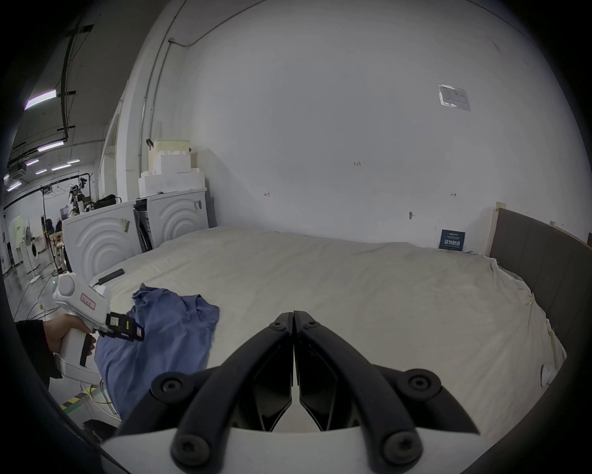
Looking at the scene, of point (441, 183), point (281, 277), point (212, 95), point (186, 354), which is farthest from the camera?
point (212, 95)

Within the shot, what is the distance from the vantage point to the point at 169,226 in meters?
1.102

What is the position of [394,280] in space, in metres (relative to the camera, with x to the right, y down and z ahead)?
(0.353, 0.156, 0.552)

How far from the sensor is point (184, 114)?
1464 mm

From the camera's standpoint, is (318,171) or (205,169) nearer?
(318,171)

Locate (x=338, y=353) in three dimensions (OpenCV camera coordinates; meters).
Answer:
(0.017, 0.048, 0.061)

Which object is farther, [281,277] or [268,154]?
[268,154]

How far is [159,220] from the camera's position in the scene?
102.0 cm

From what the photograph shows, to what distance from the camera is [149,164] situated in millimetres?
1134

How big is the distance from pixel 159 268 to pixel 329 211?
1.017m

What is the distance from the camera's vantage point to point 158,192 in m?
1.010

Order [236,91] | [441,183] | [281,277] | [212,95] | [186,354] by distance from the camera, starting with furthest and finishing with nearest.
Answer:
[212,95], [236,91], [441,183], [281,277], [186,354]

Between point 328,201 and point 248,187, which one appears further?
point 248,187

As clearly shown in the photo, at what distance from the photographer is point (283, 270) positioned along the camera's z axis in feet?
2.202

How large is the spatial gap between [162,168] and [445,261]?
6.178ft

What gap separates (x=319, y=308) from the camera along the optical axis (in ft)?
1.486

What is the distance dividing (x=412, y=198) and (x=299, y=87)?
1.049 m

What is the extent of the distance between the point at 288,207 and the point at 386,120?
2.858ft

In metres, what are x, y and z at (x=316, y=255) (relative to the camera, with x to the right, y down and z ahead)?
(0.096, 0.082, 0.814)

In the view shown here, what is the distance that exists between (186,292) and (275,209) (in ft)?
2.928

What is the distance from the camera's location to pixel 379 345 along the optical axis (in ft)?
1.034

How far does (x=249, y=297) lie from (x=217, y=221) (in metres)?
1.296

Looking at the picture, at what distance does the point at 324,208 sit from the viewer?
3.653 feet
